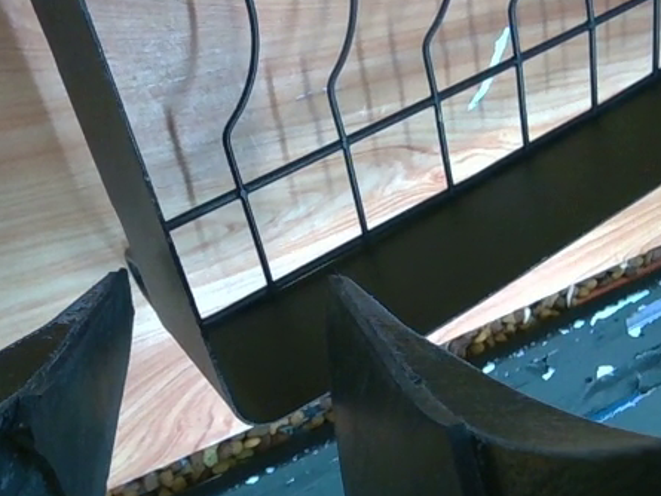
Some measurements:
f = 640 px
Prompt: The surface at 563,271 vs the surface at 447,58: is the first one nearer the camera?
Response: No

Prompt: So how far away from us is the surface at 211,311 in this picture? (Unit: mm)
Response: Approximately 218 mm

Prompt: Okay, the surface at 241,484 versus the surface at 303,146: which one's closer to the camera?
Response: The surface at 303,146

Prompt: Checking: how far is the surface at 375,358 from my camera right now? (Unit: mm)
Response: Approximately 103 mm

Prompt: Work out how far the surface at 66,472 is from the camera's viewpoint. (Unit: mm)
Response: Approximately 82 mm

